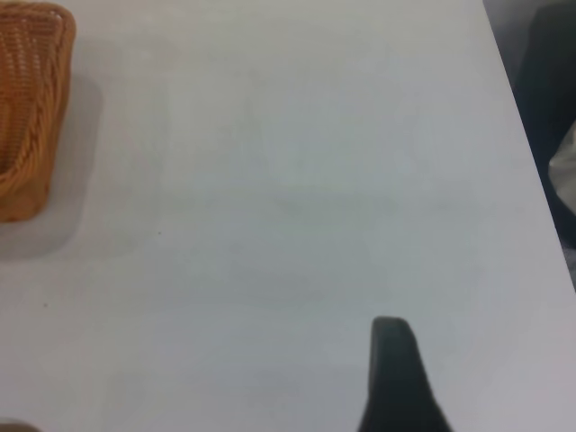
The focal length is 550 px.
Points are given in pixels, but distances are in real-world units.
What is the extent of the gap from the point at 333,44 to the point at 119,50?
0.745ft

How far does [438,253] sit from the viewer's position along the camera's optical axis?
0.48 meters

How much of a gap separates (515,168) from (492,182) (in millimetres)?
30

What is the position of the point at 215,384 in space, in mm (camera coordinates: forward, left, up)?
(408, 50, -122)

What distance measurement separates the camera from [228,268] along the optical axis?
456 millimetres

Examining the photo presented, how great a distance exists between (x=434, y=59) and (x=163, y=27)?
0.29 m

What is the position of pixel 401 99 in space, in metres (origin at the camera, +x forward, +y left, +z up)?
(0.567, -0.122, 0.125)

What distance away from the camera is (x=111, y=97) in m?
0.54

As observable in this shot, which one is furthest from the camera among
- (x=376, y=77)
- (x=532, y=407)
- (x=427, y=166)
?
(x=376, y=77)

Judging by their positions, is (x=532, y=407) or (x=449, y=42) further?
(x=449, y=42)

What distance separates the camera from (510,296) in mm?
463

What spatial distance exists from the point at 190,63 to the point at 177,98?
5.0 cm

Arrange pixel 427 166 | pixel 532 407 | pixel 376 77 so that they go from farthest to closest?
pixel 376 77, pixel 427 166, pixel 532 407

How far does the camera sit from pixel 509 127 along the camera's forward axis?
0.56 metres

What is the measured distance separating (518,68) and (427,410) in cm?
90.4

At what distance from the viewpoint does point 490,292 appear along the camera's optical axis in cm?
46.3

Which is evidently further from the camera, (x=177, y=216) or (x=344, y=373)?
(x=177, y=216)

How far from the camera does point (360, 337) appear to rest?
0.43 meters

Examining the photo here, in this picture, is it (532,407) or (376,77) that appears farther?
(376,77)

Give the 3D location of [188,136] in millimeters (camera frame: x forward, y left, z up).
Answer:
(523, 90, 80)

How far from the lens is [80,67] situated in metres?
0.56

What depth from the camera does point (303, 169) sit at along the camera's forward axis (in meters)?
0.51
